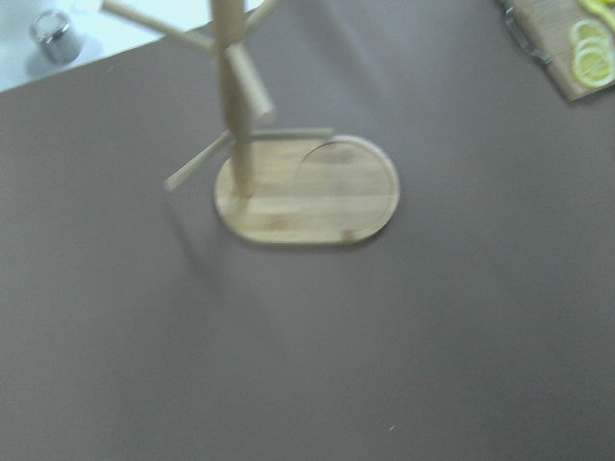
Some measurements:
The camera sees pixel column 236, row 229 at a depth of 460mm.
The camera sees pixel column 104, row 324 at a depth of 446mm.
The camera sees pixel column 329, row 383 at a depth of 439mm.
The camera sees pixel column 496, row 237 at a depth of 481mm.
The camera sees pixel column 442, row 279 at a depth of 467mm.
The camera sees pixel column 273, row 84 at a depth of 537mm.
